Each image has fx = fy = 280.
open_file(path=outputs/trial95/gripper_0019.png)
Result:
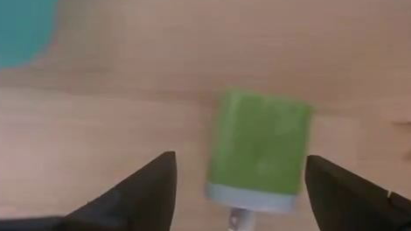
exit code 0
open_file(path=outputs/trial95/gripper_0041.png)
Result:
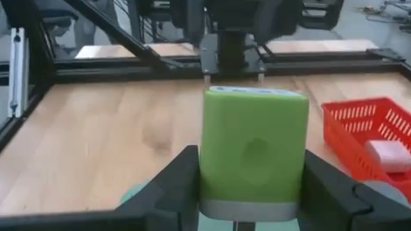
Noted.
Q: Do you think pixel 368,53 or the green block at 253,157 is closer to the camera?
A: The green block at 253,157
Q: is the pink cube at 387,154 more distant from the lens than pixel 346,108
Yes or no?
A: No
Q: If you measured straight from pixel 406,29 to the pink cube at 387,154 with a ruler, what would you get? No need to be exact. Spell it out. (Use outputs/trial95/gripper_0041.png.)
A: Four thousand two hundred ninety-three millimetres
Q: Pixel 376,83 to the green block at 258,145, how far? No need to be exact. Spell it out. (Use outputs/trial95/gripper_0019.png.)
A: Seventy-three millimetres
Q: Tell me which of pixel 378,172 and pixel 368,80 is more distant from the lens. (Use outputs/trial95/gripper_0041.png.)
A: Pixel 368,80
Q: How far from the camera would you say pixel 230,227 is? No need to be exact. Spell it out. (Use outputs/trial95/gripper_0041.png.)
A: Two hundred ninety-four millimetres
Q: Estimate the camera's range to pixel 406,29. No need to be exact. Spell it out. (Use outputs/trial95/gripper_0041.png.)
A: Three thousand six hundred thirty-eight millimetres
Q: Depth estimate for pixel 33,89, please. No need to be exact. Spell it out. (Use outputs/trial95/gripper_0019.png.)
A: One hundred twenty-five millimetres
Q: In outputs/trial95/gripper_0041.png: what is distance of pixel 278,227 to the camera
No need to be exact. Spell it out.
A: Two hundred ninety-eight millimetres
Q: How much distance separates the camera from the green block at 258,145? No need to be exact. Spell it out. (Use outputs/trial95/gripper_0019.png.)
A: One hundred two millimetres
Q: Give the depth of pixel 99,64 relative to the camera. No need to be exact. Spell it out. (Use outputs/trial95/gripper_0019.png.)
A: One hundred twenty-five millimetres
